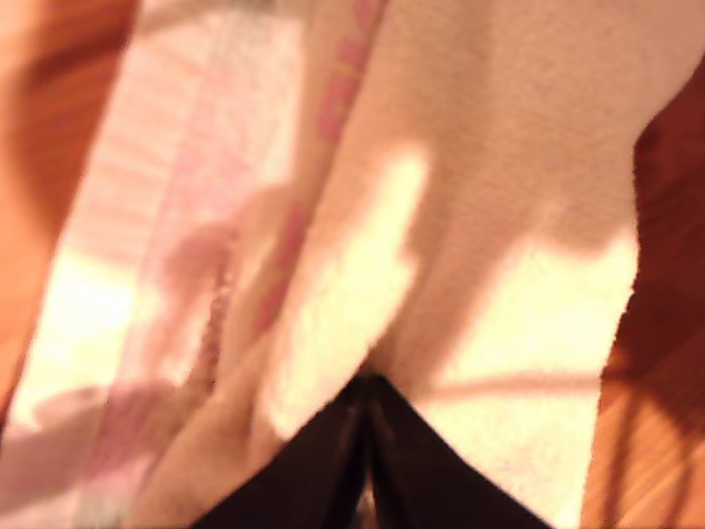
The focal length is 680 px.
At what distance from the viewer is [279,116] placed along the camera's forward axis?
0.413 feet

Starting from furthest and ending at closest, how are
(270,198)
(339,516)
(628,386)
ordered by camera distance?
(628,386), (270,198), (339,516)

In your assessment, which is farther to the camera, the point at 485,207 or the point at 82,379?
the point at 485,207

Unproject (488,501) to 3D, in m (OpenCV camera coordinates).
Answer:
(0.017, 0.030, 0.086)

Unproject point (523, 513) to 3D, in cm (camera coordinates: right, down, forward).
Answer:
(2.1, 3.0, 8.4)

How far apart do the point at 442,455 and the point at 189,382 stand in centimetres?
4.9

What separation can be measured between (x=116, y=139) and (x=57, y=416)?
0.047m

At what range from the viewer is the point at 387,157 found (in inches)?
5.21

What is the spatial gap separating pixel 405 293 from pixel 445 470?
0.047 m

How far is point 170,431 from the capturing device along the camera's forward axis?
0.399 feet

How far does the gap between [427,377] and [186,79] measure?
0.240 feet

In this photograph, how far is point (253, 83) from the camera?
4.86 inches

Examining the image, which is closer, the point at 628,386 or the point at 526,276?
the point at 526,276

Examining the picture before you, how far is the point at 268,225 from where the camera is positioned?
12.6cm

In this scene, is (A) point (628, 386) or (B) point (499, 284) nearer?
(B) point (499, 284)

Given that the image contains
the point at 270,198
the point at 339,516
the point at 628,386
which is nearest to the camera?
the point at 339,516

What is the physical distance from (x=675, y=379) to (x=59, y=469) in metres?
0.167

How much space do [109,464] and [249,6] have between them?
0.277ft

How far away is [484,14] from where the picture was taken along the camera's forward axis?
14.1 cm

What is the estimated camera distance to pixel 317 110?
0.420 feet

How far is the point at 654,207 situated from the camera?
0.184m

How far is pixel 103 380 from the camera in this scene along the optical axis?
0.117 meters

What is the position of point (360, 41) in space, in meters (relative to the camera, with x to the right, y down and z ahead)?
(0.002, -0.043, 0.130)
